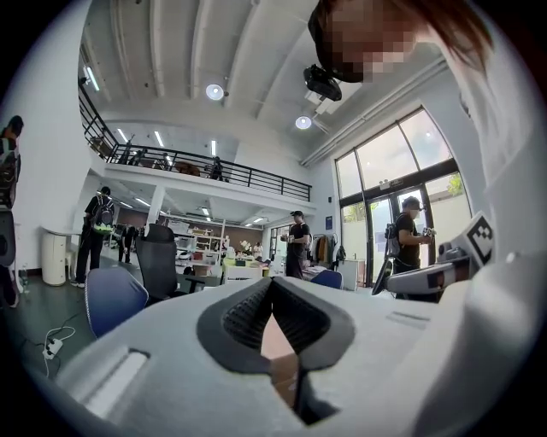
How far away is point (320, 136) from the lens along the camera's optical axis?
4.94 meters

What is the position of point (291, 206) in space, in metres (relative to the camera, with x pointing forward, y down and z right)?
(4.556, -0.290, 0.659)

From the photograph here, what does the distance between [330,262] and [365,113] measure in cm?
458.8

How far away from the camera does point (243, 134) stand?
4.57 m

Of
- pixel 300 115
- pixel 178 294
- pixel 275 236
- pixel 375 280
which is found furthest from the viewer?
pixel 275 236

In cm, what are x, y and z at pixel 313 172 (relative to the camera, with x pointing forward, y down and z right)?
(541.8, -187.6, 180.1)

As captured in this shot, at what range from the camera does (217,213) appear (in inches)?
257.83

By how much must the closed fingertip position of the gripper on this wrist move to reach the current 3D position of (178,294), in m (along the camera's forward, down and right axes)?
(0.965, 0.811, -1.024)

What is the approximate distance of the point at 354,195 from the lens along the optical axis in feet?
12.37

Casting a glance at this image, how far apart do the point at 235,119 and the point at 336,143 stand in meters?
4.03

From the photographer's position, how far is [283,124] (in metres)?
4.72

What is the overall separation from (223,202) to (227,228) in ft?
13.30

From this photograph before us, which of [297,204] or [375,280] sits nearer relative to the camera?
[375,280]

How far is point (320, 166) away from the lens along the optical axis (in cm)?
506.7

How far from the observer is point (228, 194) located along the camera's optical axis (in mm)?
3752

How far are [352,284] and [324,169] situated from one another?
13.795ft

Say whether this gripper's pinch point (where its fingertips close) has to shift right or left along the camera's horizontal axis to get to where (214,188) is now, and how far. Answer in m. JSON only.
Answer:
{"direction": "left", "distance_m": 1.718}

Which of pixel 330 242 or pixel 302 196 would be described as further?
pixel 302 196

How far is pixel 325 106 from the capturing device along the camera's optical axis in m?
3.19

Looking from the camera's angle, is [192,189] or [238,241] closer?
[192,189]

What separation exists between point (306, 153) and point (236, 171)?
3.38 m

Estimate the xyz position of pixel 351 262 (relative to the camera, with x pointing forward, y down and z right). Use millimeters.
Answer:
(3015, 1270, 2112)

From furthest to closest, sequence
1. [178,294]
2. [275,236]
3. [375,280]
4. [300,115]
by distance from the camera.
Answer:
[275,236], [300,115], [375,280], [178,294]

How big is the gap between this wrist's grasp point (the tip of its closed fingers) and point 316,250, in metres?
4.20

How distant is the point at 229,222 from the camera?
8.24 metres

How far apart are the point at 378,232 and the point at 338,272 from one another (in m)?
2.72

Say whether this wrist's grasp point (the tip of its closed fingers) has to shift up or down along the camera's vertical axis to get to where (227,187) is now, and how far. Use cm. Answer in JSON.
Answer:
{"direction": "up", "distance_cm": 88.7}
